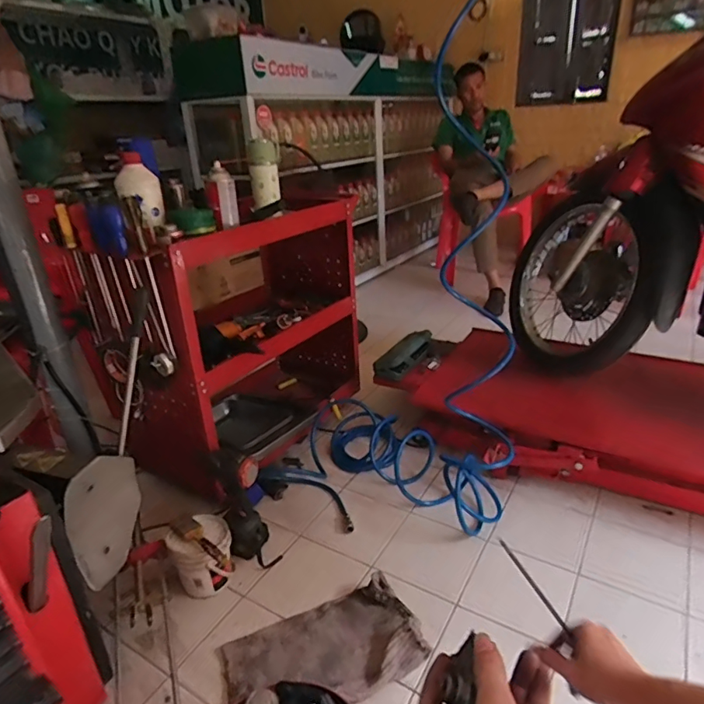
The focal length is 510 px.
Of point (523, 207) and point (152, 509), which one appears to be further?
point (523, 207)

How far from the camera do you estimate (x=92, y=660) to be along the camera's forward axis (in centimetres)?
81.1

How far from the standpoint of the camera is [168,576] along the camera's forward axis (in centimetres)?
105.4

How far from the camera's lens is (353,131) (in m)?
2.640

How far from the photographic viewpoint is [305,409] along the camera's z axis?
1689 mm

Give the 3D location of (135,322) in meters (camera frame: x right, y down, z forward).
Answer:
(-0.461, -0.062, 1.082)

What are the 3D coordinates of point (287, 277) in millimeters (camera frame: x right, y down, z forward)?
(-213, -244, 1672)

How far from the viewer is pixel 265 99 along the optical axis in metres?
2.122

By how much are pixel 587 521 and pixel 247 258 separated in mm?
1514

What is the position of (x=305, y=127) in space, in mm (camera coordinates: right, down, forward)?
(-211, -1025, 2325)

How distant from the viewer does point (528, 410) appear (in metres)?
1.305

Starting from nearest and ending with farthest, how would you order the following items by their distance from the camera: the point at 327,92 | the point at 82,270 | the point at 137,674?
1. the point at 137,674
2. the point at 82,270
3. the point at 327,92

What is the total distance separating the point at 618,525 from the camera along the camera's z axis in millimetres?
1186

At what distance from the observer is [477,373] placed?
163.1 cm

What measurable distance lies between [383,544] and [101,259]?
86.4 centimetres

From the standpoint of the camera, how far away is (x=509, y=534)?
3.723 ft

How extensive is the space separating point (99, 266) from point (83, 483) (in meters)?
0.462

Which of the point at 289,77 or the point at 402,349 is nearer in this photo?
the point at 402,349

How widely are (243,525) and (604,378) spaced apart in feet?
3.422

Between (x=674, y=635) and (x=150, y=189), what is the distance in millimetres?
1369

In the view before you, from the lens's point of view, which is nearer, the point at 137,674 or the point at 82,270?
the point at 137,674

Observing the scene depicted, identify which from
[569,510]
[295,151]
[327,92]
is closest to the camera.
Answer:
[569,510]

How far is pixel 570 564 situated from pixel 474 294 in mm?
1863
